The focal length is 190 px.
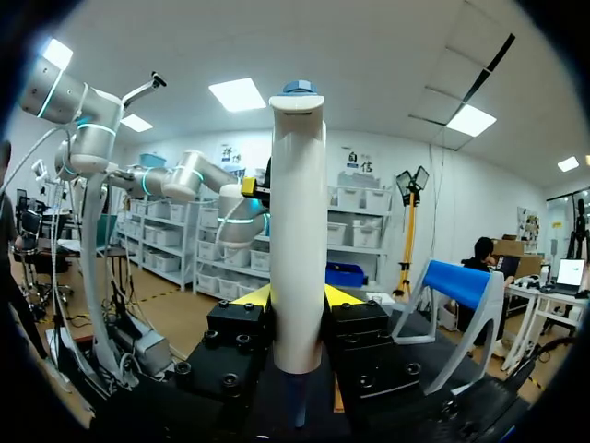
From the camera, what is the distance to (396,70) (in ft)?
4.30

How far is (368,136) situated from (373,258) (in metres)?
1.78

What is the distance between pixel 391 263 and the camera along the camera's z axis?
7.714 feet

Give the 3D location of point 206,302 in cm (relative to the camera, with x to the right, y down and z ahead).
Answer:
(-117.6, 109.8, 208.9)

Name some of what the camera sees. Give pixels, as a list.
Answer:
- pipette (297, 212)

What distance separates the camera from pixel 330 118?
246.3 centimetres

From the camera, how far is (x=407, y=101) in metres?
1.73

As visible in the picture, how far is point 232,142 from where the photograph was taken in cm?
298.1

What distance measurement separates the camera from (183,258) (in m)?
2.29

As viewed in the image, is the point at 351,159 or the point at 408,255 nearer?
the point at 408,255

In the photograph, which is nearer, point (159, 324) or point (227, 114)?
point (159, 324)

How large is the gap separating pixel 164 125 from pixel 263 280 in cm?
335.3

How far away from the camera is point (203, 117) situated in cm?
263.0

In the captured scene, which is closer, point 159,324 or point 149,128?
point 159,324

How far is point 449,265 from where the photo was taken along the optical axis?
34.4cm

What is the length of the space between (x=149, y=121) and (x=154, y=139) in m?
1.00

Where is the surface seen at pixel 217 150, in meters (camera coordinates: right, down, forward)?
(-1.407, -1.110, 3.014)

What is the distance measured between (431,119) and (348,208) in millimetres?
1687
